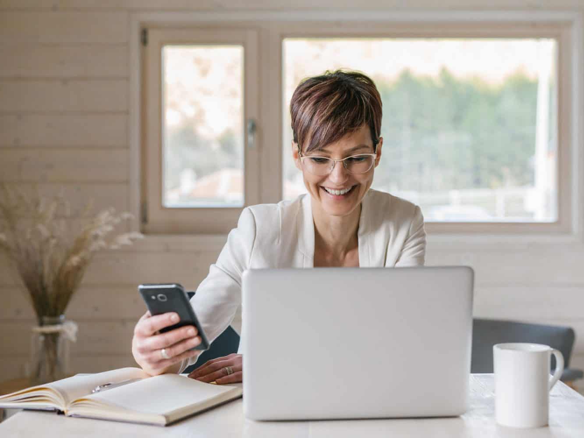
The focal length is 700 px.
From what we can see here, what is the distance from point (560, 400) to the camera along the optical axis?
1190mm

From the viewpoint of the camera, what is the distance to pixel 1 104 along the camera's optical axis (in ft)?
10.0

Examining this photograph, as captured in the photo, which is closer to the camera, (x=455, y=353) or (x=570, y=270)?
(x=455, y=353)

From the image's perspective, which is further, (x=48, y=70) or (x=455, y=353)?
(x=48, y=70)

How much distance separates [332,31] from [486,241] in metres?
1.13

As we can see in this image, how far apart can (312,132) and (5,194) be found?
194 centimetres

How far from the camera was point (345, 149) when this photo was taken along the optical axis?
1576 mm

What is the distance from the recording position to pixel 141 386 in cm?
117

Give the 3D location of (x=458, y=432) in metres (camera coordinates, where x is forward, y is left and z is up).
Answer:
(0.99, -0.24, -0.30)

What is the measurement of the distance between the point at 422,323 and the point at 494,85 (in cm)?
234

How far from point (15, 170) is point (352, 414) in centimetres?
245

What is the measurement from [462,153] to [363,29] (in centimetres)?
70

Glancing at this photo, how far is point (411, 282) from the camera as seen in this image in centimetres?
102

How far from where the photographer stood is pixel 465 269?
1027 millimetres

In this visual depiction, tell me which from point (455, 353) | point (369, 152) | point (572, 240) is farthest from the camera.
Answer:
point (572, 240)

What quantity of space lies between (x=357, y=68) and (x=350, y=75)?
4.98 ft

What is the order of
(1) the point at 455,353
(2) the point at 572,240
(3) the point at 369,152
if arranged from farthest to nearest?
(2) the point at 572,240 > (3) the point at 369,152 > (1) the point at 455,353

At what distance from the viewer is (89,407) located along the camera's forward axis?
107cm

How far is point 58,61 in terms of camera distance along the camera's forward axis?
3048mm

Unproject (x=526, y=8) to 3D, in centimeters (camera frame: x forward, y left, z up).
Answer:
(300, -100, 90)

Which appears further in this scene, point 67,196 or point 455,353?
point 67,196

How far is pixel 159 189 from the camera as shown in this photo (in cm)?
311

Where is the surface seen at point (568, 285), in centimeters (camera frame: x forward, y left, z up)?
(301, -119, -29)
